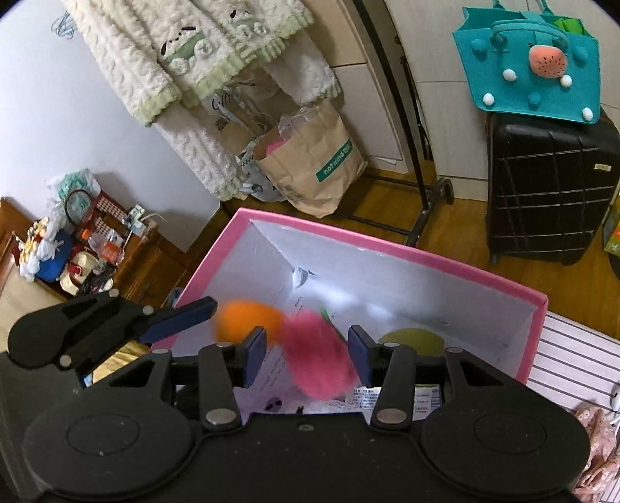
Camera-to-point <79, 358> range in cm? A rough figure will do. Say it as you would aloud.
Eleven centimetres
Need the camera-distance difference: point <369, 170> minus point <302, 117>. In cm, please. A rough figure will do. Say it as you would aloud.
Thirty-eight centimetres
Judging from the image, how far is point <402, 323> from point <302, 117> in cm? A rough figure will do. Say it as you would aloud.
Eighty-three centimetres
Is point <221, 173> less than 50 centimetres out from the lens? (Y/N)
N
